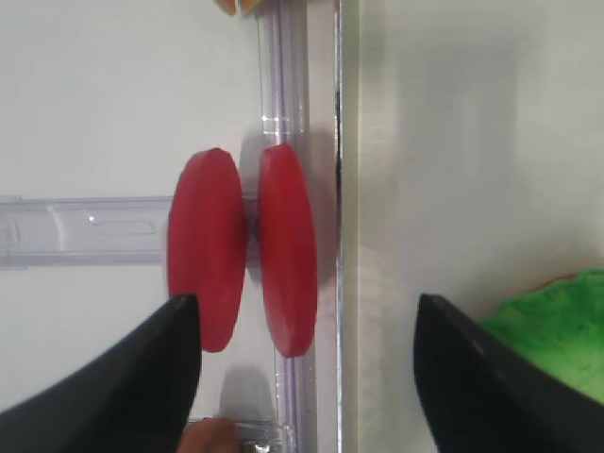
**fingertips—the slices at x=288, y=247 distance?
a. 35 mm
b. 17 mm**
a

